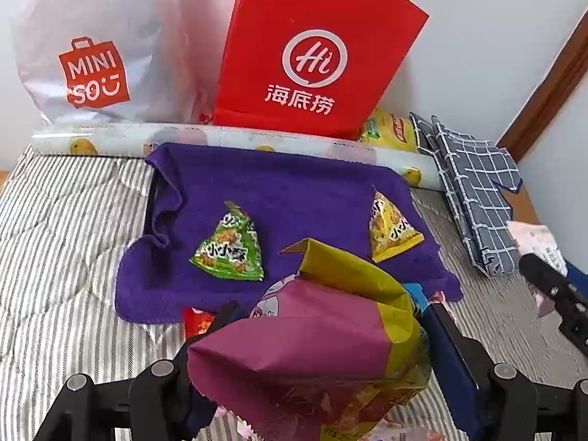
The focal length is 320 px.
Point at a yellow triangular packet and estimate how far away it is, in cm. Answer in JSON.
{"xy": [394, 234], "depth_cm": 37.5}
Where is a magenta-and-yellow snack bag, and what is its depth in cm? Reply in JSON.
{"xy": [329, 350], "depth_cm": 7.6}
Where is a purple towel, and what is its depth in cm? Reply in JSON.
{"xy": [295, 198], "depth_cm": 40.0}
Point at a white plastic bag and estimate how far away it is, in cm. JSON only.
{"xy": [98, 36], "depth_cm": 22.0}
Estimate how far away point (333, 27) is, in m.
0.332
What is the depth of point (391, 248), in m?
0.383
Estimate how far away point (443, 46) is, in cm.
49.2
